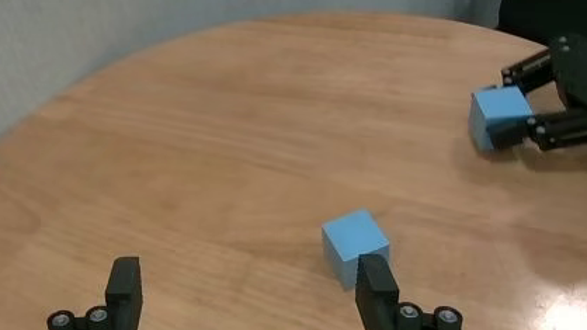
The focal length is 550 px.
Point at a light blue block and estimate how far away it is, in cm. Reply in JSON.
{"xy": [353, 235], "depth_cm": 32.7}
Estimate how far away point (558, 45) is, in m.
0.383
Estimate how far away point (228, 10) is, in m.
0.705
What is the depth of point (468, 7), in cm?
142.1
